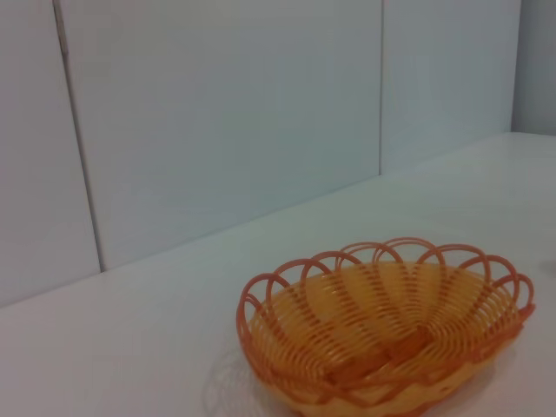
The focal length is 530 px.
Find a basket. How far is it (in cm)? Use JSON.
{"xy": [382, 323], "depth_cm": 33.1}
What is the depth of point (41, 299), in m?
0.422
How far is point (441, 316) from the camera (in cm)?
33.4
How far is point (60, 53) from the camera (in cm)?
39.0
